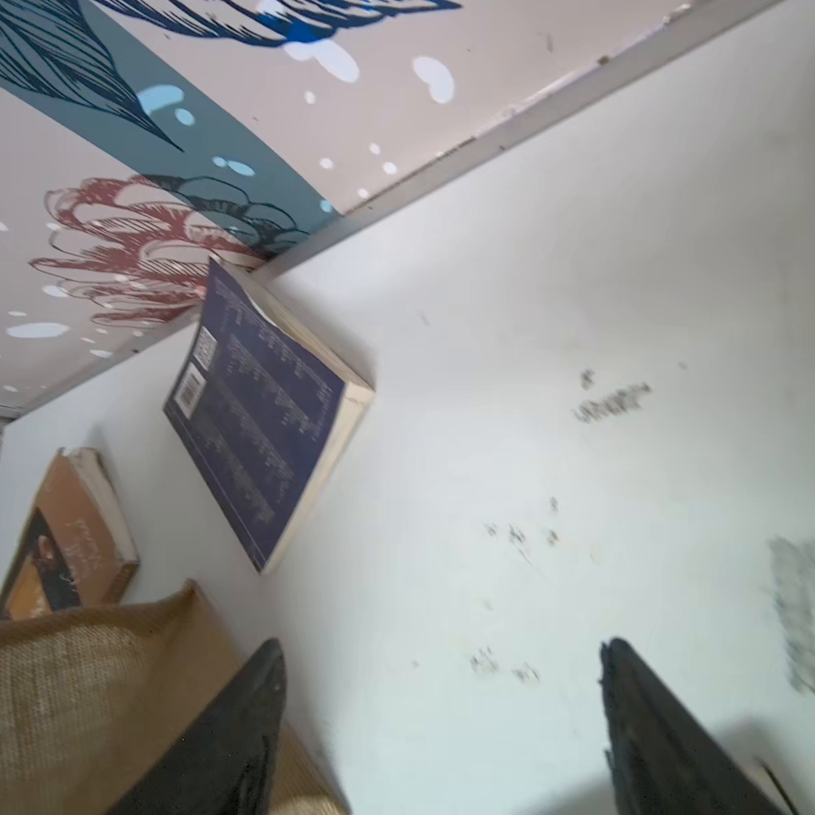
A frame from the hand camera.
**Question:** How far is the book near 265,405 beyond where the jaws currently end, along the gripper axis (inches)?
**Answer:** 8.1

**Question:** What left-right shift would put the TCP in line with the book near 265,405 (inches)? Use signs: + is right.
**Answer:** -4.8

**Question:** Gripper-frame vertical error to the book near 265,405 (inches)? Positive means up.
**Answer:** -1.9

